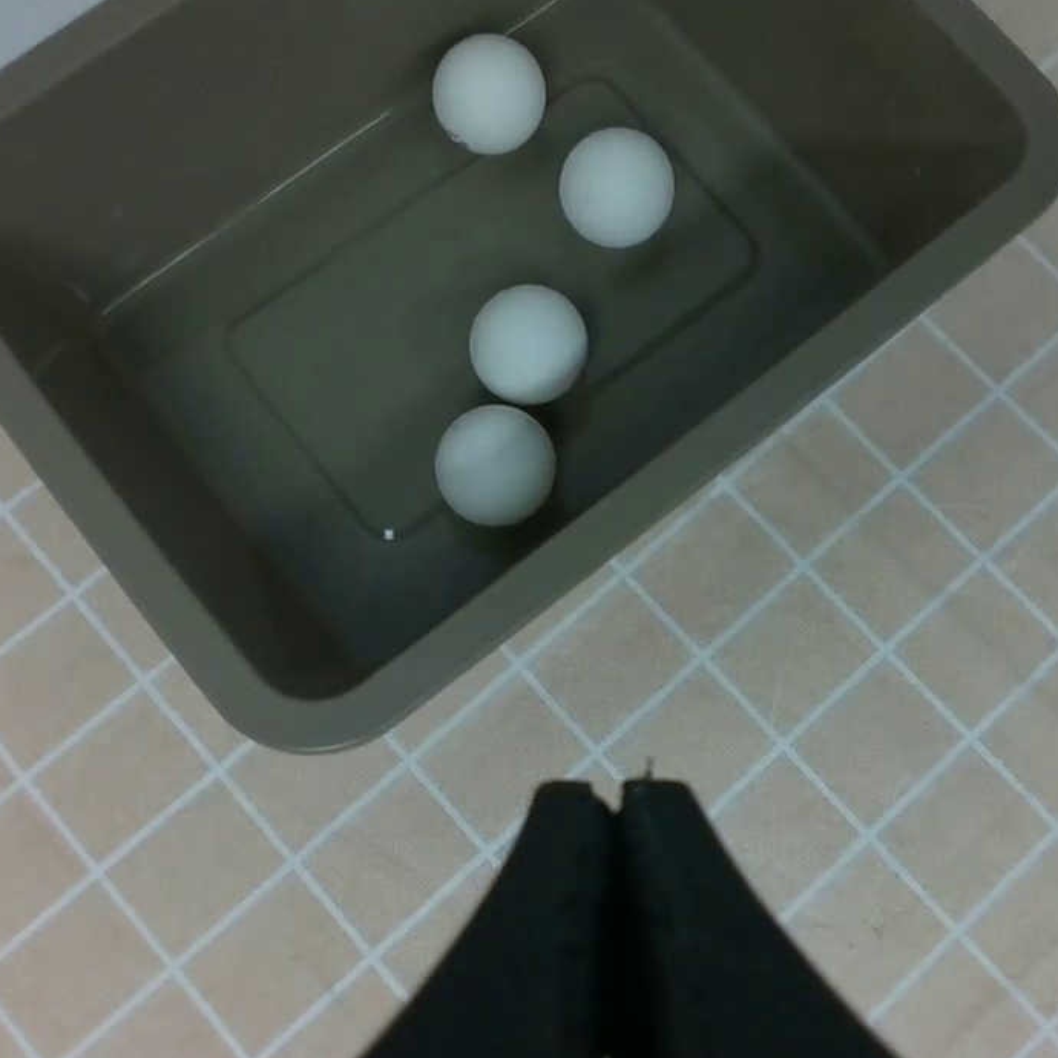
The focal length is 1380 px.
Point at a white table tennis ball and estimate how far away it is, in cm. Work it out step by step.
Position in the image: (491, 95)
Edges: (489, 34), (489, 154)
Apparent size = 154 - 34 = 120 px
Actual size ≈ 3.9 cm
Depth = focal length × actual size / apparent size = 1380 × 3.9 / 120 = 44.9 cm
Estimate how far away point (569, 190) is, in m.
0.467
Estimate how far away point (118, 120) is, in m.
0.416
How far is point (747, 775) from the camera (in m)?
0.455
